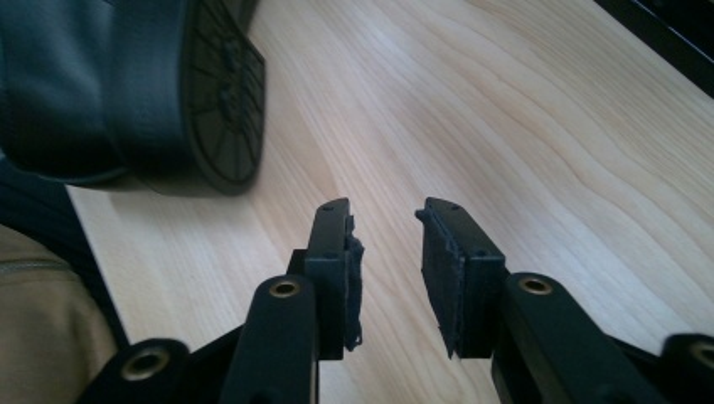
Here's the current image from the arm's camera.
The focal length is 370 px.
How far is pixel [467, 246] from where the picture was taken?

78 millimeters.

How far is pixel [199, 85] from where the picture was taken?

148 millimeters.

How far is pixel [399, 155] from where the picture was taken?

193 millimeters.

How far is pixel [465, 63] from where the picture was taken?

204 millimeters.

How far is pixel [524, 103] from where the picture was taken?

194 millimeters.

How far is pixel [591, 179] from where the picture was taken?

180 millimeters.

